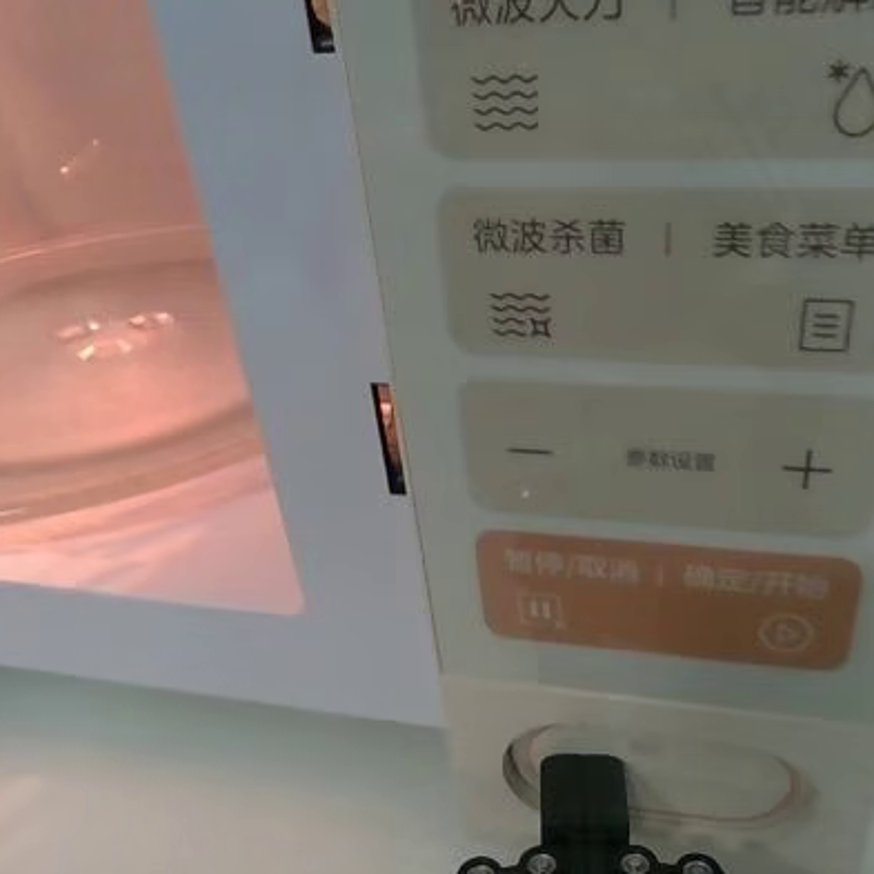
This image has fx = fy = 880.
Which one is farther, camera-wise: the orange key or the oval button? I think the oval button.
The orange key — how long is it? around 0.060 meters
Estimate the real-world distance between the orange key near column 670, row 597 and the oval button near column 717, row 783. I get 0.045 meters.
